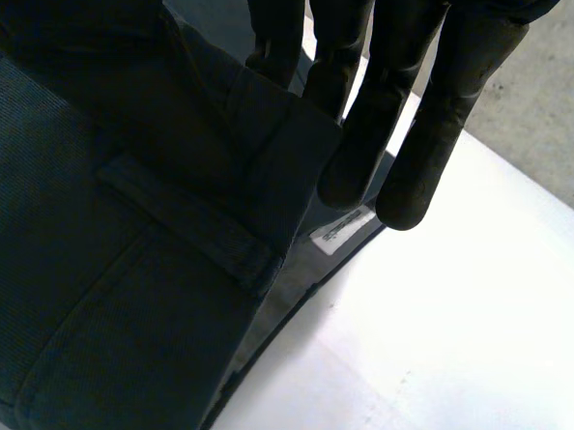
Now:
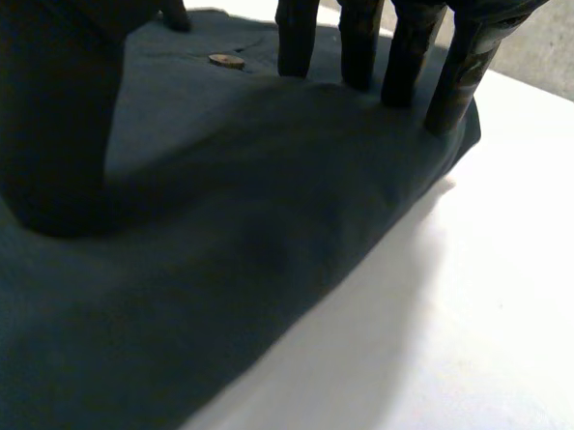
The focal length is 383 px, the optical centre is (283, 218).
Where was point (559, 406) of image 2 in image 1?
[359, 378]
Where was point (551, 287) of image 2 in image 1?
[381, 283]
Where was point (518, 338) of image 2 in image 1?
[344, 326]
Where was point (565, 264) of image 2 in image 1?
[397, 264]
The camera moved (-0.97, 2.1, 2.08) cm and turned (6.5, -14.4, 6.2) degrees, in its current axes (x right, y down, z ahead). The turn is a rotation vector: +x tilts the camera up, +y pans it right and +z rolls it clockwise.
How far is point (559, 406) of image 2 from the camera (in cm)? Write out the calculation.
In image 1: (359, 378)
Lens distortion: small
Corrected for the turn = (359, 378) rotated by (-6.5, 14.4, -6.2) degrees = (498, 434)
Disparity in x = 498 - 559 = -61 px
Pixels from centre = 498 - 283 = 215 px
Depth = (focal length * move right - pixels from centre * move ahead) / disparity = (383 * (-0.97) - 215 * 2.08) / (-61) = (-371.51 - 447.2) / (-61) = -818.71 / (-61) = 13.4 cm
